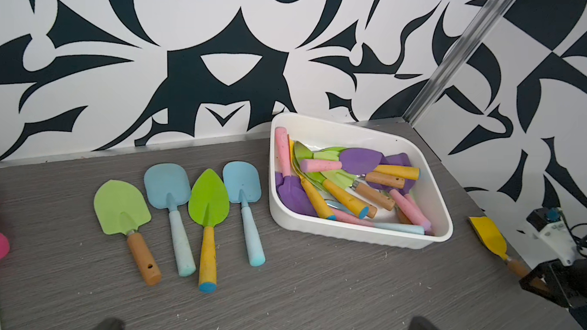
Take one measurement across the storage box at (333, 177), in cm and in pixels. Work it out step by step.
Physical size ~ 34.8 cm
Edges: (269, 167), (442, 196)
Apparent size = sqrt((442 - 269)**2 + (196 - 167)**2) = 175 px
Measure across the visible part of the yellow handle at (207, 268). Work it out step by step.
Physical size ~ 10.2 cm
Edges: (207, 227), (207, 292)
Apparent size = 292 - 227 = 65 px
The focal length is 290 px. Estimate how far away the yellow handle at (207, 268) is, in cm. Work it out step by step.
Depth = focal length * physical size / apparent size = 290 * 10.2 / 65 = 45.5 cm
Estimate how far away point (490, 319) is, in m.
0.525
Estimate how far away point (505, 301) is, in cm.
55.7
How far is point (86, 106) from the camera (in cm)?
49.1
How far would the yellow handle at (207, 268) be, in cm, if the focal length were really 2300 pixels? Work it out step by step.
Depth = focal length * physical size / apparent size = 2300 * 10.2 / 65 = 360.9 cm
